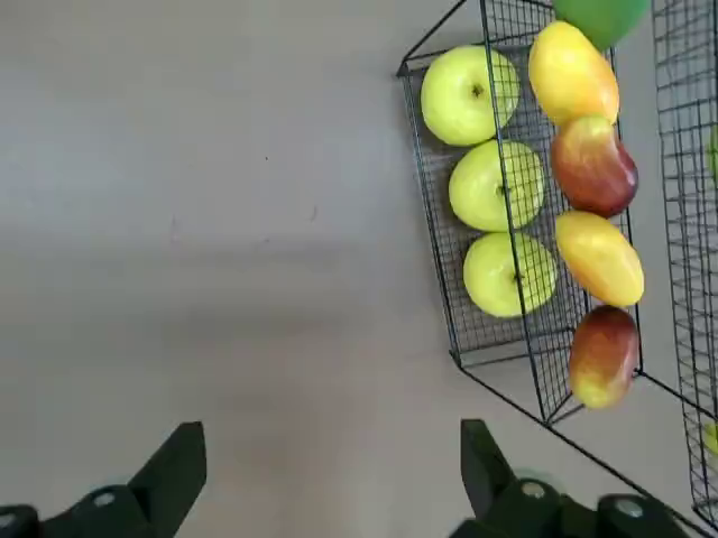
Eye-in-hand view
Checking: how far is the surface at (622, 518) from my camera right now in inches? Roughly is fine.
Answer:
3
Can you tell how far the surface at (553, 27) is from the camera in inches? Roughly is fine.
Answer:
14
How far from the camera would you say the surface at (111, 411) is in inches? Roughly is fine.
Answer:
25
